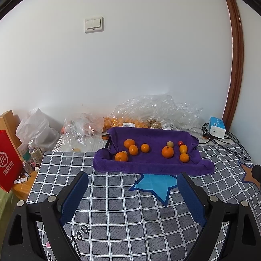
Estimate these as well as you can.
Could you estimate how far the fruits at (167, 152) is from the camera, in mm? Roughly 393 mm.
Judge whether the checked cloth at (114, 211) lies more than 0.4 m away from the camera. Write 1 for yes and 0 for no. 0
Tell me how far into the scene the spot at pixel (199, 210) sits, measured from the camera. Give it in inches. The camera is 2 in from the spot at pixel (199, 210).
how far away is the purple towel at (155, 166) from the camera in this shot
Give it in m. It's 0.34 m away.
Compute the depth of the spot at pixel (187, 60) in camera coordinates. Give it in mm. 506 mm.
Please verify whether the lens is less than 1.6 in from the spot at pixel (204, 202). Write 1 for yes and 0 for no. 0
